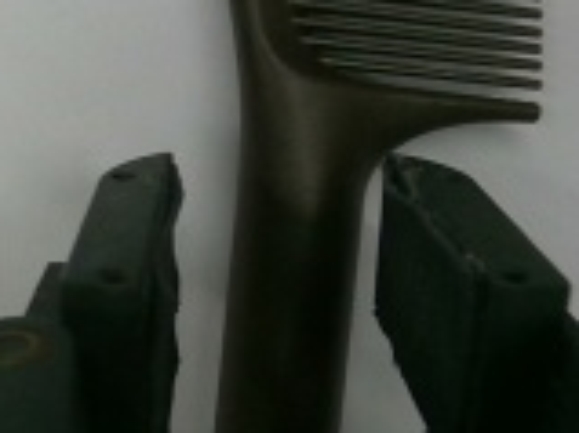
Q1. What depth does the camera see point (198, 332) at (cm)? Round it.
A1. around 12 cm

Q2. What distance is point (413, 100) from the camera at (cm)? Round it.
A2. around 10 cm

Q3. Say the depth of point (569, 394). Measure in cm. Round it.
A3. around 7 cm

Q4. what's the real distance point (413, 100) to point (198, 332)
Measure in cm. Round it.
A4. around 5 cm

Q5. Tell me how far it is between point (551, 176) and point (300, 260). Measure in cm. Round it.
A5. around 5 cm

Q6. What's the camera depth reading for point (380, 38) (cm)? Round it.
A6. around 10 cm

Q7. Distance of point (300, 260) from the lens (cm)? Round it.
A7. around 10 cm

